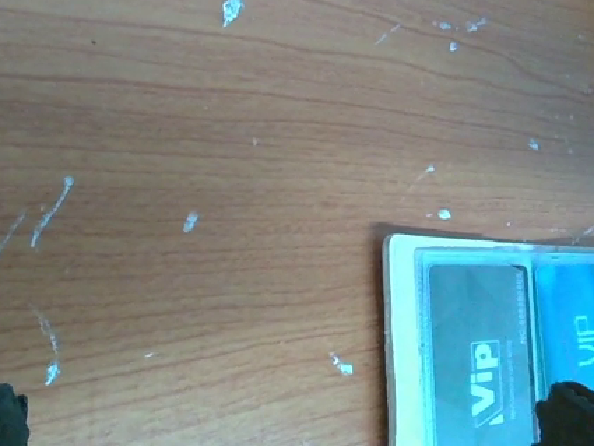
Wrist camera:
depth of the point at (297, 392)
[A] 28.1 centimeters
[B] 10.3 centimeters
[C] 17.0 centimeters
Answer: [C]
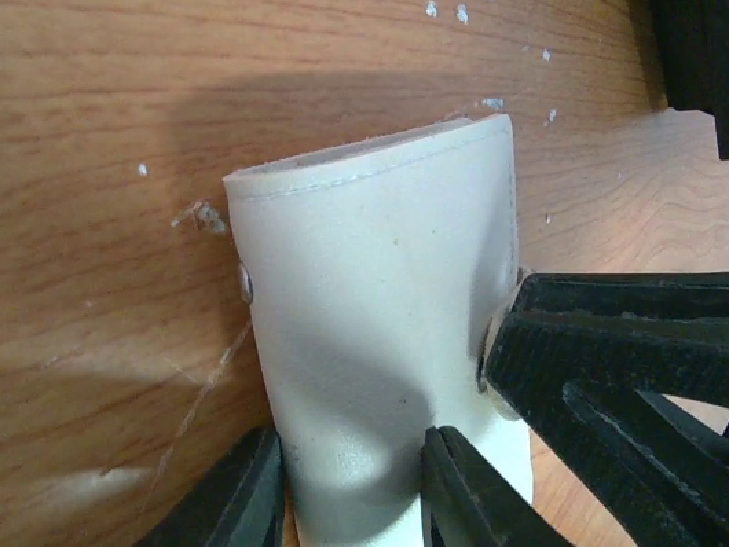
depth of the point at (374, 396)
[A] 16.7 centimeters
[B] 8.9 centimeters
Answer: [B]
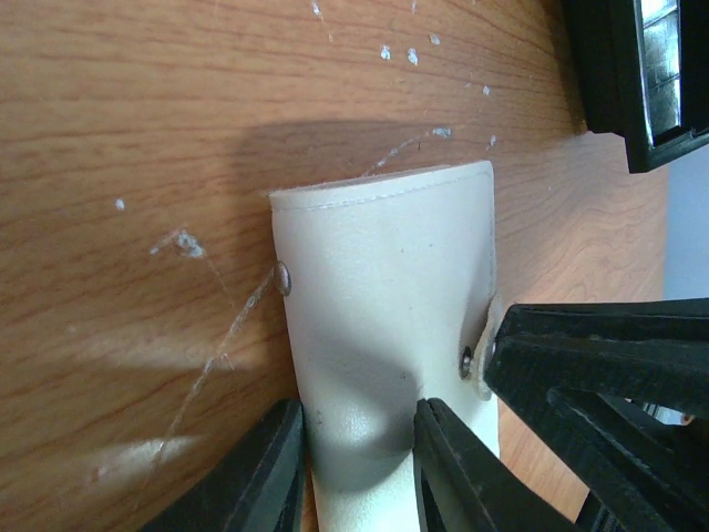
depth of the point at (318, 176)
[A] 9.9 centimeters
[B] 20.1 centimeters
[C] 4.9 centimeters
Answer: [A]
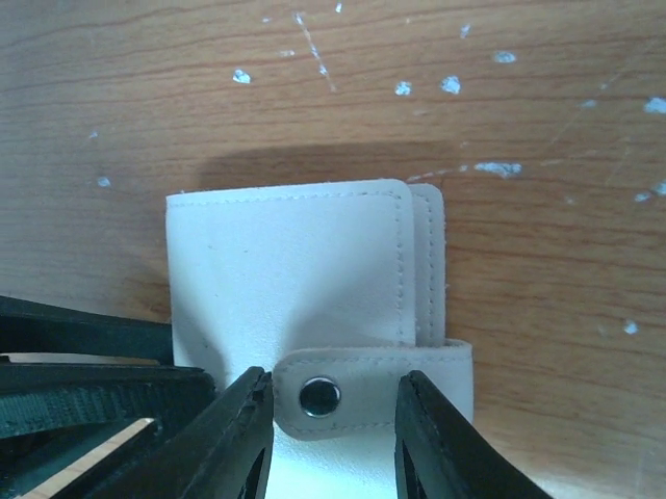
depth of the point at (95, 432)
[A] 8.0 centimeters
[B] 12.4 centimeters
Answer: [B]
